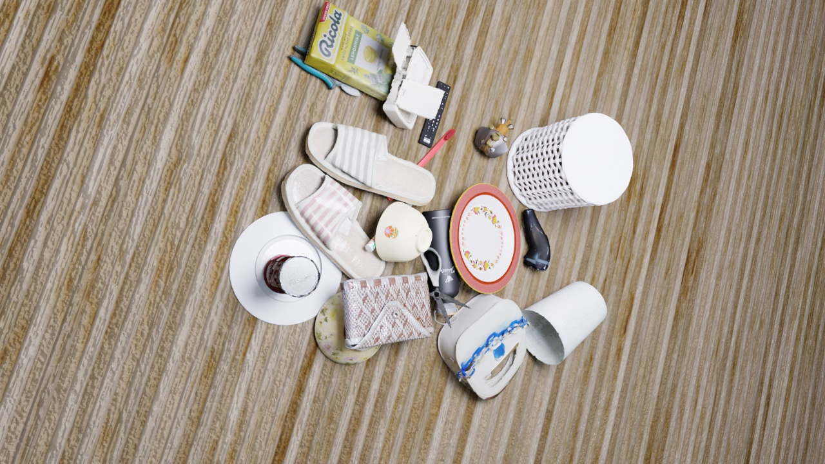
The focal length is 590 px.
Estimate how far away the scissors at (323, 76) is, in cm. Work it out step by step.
Edges: (292, 47), (355, 96)
Physical size across the line of sight ≈ 15.2 cm
Size in pixels = √((355 − 292)² + (96 − 47)²) = 80 px
Depth = focal length × physical size ÷ size in pixels = 590 × 15.2 ÷ 80 = 112.1 cm
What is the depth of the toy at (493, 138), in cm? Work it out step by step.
Edges: (501, 117), (501, 155)
Physical size across the line of sight ≈ 8.2 cm
Size in pixels = 155 − 117 = 38 px
Depth = focal length × physical size ÷ size in pixels = 590 × 8.2 ÷ 38 = 127.3 cm
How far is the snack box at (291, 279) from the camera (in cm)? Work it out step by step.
Edges: (263, 276), (319, 276)
Physical size across the line of sight ≈ 9.7 cm
Size in pixels = 319 − 263 = 56 px
Depth = focal length × physical size ÷ size in pixels = 590 × 9.7 ÷ 56 = 102.2 cm
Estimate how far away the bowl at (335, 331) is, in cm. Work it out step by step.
Edges: (325, 302), (366, 360)
Physical size across the line of sight ≈ 13.4 cm
Size in pixels = √((366 − 325)² + (360 − 302)²) = 71 px
Depth = focal length × physical size ÷ size in pixels = 590 × 13.4 ÷ 71 = 111.4 cm
